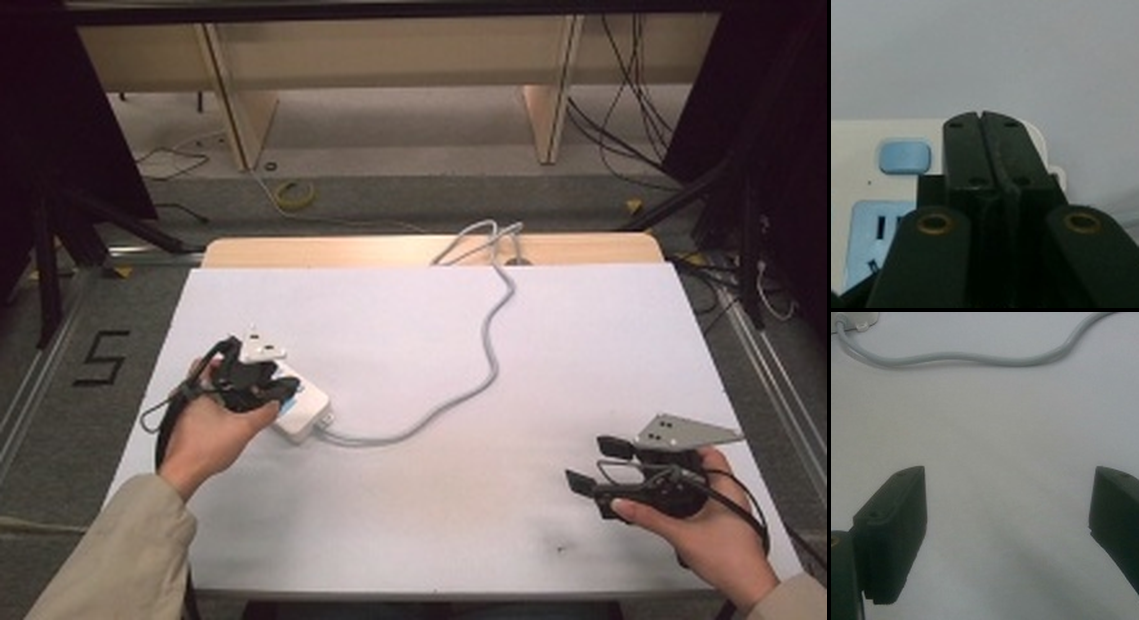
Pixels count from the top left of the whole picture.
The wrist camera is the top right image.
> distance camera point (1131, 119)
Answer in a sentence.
Point (1131, 119) appears at a camera distance of 19.8 centimetres.
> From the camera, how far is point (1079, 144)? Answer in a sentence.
In this image, the depth of point (1079, 144) is roughly 19.5 centimetres.
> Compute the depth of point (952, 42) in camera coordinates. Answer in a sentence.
The range from the camera to point (952, 42) is 21.4 centimetres.
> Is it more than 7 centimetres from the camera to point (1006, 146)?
Yes
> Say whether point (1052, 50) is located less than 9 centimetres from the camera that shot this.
No
